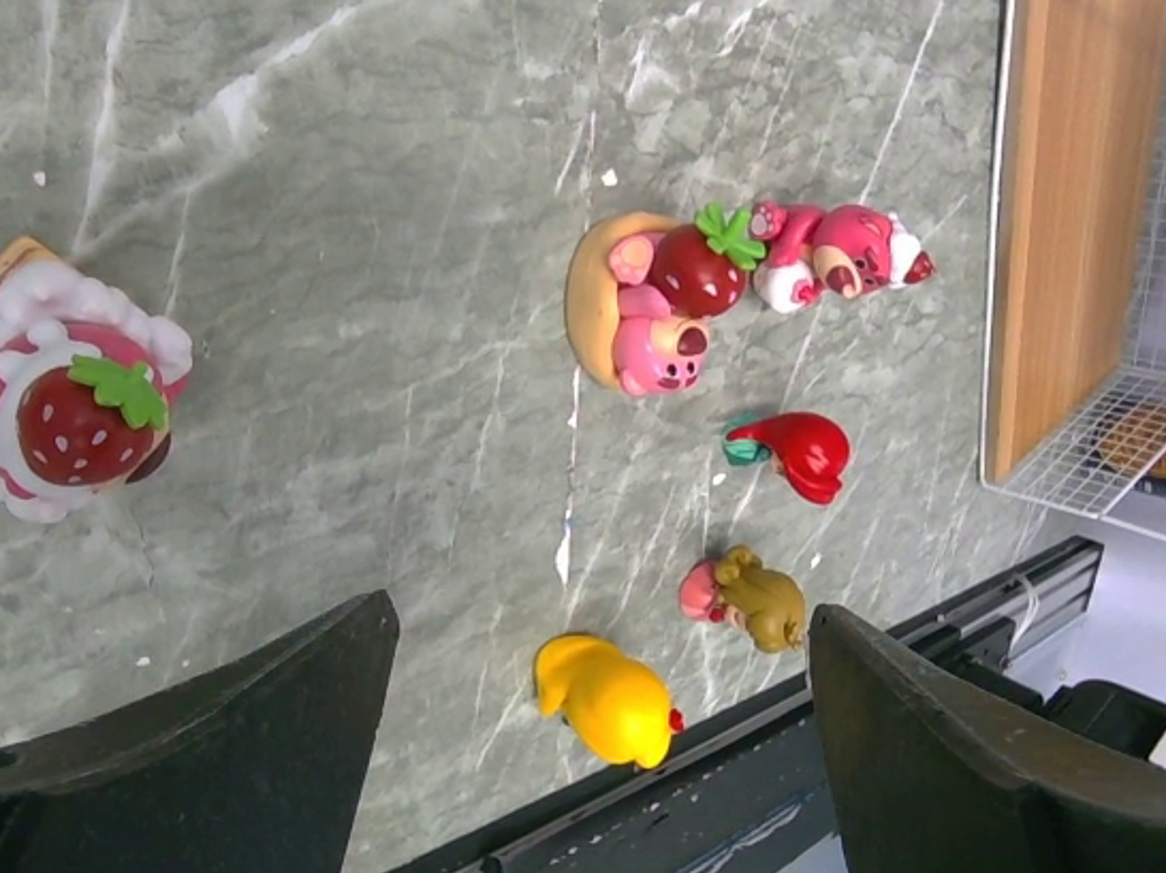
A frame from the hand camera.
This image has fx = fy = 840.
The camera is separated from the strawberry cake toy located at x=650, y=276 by 26.9 cm.
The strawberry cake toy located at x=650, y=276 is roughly 5.2 cm across.
